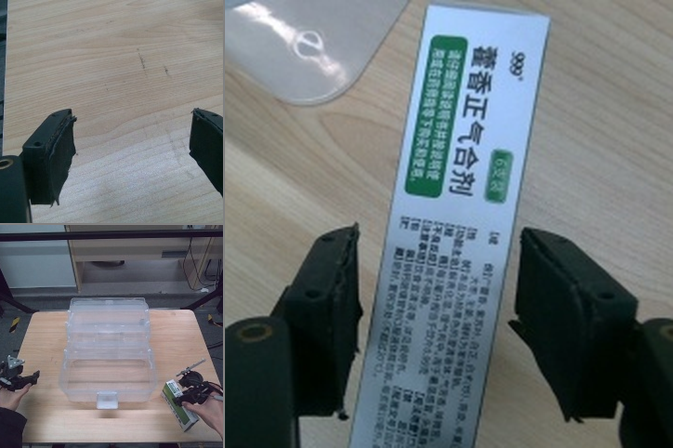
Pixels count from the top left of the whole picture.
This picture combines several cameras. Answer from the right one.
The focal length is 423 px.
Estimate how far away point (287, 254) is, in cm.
19.0
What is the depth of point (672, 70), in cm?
18.0
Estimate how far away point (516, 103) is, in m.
0.092
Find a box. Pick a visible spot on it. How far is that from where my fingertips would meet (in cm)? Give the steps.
Where the fingertips would meet: at (435, 256), depth: about 11.2 cm
Box: at (458, 241), depth: about 9.4 cm
Forward = object depth - fingertip depth = 9.4 - 11.2 = -1.8 cm
Right of the fingertips: about 0.4 cm
Down from the fingertips: about -0.4 cm
Total distance = sqrt(forward^2 + right^2 + down^2) = sqrt((-1.8)^2 + 0.4^2 + (-0.4)^2) = 1.9 cm
